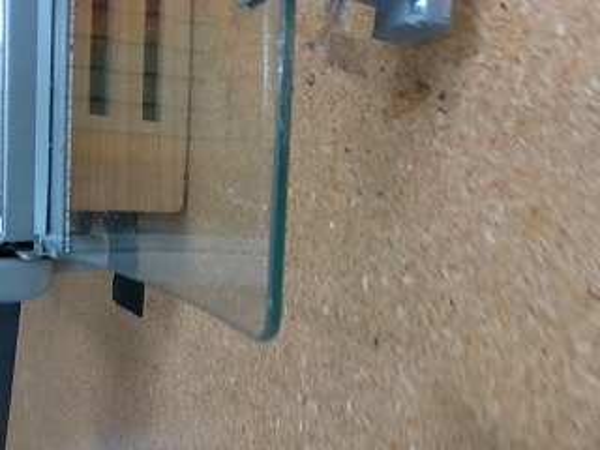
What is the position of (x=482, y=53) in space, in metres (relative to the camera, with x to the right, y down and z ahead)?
(0.045, -0.045, 0.151)

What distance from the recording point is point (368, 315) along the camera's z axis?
18.7 cm

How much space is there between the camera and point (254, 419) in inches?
9.64

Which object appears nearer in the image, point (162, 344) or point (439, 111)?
point (439, 111)

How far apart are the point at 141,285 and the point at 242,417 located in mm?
134

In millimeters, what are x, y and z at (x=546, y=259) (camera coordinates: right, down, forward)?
(56, 8, 137)

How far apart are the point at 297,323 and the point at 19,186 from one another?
0.444 ft

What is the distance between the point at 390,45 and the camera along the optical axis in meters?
0.179

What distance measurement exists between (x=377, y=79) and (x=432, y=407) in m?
0.101

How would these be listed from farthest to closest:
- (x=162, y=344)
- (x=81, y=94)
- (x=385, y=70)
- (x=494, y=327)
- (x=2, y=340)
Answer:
(x=2, y=340) → (x=162, y=344) → (x=81, y=94) → (x=385, y=70) → (x=494, y=327)

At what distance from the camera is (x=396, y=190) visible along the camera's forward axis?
17.7 cm

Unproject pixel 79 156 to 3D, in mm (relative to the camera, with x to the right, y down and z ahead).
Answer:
(-96, -28, 241)

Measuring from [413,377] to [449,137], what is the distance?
7.1 centimetres

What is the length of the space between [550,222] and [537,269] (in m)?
0.012

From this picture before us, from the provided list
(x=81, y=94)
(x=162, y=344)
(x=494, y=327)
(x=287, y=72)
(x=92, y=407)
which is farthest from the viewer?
(x=92, y=407)

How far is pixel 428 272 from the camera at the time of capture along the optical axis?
16.6cm

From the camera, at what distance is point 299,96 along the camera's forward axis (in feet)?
0.719

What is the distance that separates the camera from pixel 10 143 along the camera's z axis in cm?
24.6

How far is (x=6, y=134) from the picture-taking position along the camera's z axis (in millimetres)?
246

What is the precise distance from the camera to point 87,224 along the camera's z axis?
0.788 feet

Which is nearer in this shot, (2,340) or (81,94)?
(81,94)

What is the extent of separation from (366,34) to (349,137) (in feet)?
0.110

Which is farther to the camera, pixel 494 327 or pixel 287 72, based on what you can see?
pixel 494 327
